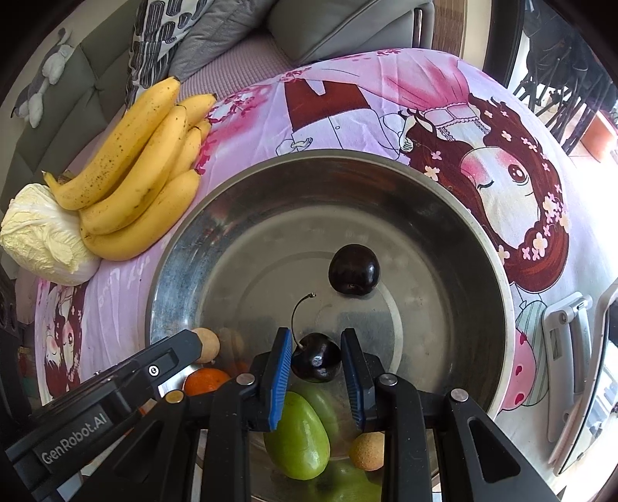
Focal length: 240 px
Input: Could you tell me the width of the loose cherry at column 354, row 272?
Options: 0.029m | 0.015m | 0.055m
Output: 0.029m
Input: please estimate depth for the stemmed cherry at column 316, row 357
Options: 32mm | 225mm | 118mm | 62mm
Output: 118mm
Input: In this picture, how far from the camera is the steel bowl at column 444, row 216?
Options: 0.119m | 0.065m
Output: 0.119m
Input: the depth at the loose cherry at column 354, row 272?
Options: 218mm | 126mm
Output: 126mm
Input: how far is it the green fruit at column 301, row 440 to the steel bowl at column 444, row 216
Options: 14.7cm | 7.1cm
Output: 14.7cm
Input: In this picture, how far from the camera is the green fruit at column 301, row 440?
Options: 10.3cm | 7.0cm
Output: 10.3cm
